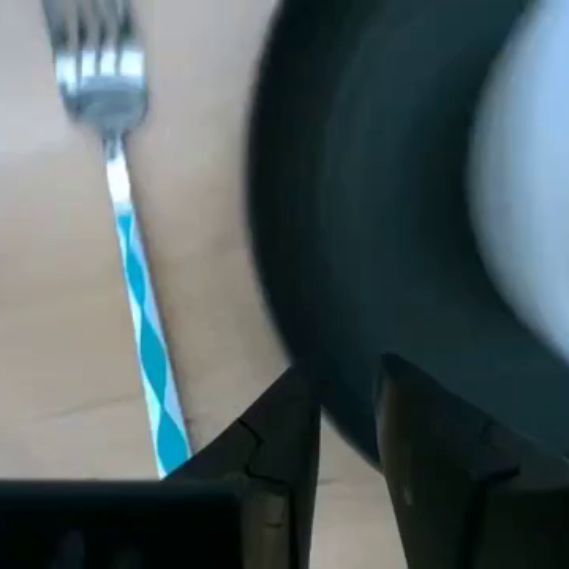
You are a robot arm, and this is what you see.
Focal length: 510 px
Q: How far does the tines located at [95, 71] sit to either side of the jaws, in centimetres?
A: left 8
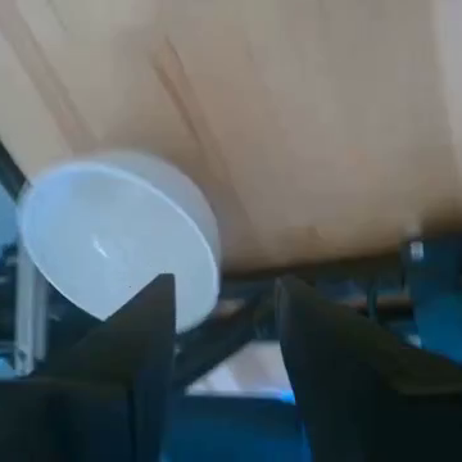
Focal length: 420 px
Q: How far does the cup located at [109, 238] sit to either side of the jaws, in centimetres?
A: left 8
